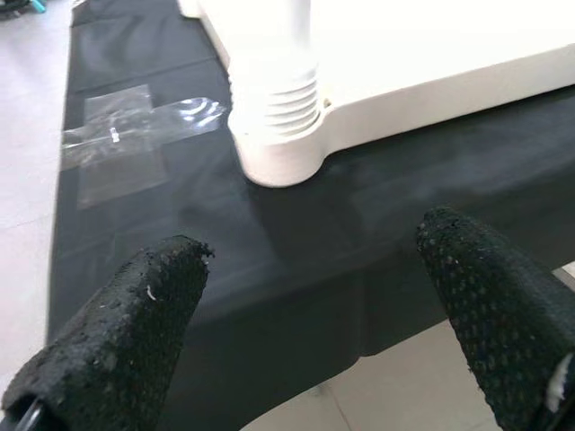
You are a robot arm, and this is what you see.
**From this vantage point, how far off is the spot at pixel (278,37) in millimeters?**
163

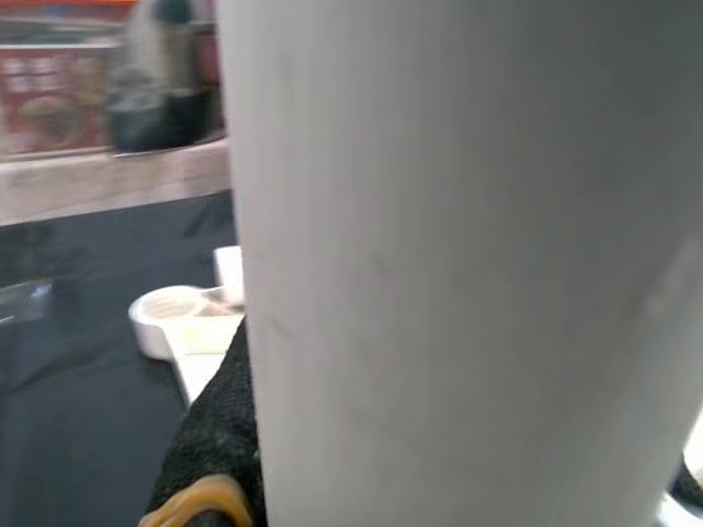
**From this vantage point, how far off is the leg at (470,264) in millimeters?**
45

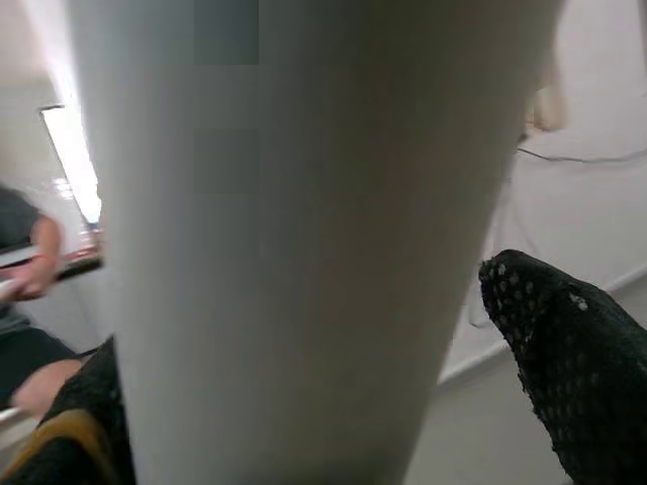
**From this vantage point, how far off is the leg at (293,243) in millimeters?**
44

